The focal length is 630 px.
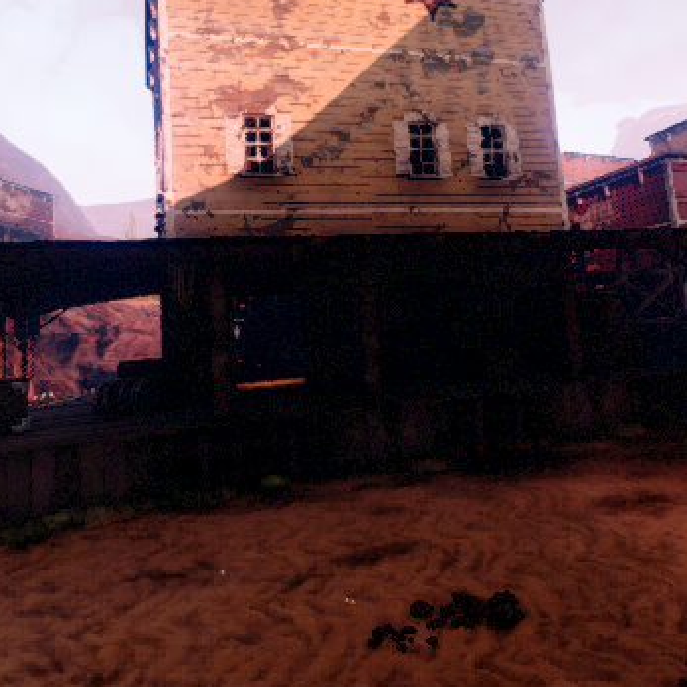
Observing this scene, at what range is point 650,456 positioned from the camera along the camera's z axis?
9.62 m

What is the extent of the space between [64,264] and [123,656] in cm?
573

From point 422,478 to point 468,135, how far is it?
9.43 metres

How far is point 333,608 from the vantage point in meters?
5.39

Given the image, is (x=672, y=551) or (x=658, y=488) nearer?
(x=672, y=551)

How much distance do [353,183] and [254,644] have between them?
11256mm

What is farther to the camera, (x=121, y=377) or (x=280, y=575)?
(x=121, y=377)

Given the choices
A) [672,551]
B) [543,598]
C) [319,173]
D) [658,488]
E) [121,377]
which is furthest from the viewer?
[319,173]

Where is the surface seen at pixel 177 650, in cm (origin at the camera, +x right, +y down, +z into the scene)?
(-116, 212, 492)

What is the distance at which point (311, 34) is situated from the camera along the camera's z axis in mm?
14185

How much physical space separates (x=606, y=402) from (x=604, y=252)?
13057mm

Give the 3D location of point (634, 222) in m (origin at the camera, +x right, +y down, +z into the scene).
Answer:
(10.24, -4.32, 21.35)

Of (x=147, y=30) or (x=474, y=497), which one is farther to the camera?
(x=147, y=30)

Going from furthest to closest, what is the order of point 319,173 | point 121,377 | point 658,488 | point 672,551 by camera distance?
point 319,173 → point 121,377 → point 658,488 → point 672,551

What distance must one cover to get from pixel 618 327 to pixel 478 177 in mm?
4917

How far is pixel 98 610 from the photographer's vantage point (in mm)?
5766

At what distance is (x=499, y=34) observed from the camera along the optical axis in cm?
1568

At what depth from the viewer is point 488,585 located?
5.55 meters

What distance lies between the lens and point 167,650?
4940 millimetres

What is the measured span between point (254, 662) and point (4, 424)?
798cm

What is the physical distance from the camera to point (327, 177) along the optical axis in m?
14.3

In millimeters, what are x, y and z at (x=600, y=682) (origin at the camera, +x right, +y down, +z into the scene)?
(1513, 1927, 3951)

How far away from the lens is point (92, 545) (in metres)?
7.69
